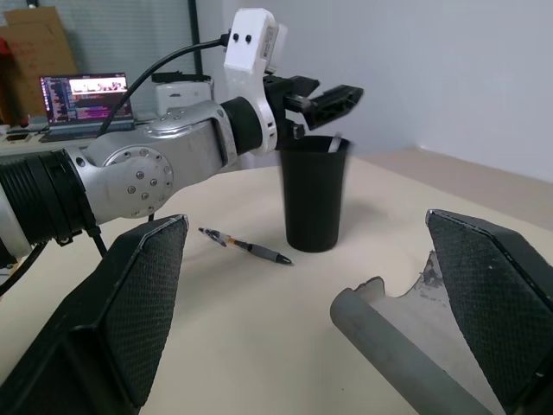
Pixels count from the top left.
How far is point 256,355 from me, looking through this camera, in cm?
around 24 cm
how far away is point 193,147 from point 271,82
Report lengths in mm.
around 89 mm
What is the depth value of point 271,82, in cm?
around 28 cm
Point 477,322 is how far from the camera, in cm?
around 8 cm
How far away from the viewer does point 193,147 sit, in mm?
around 250 mm
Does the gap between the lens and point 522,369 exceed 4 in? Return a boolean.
false
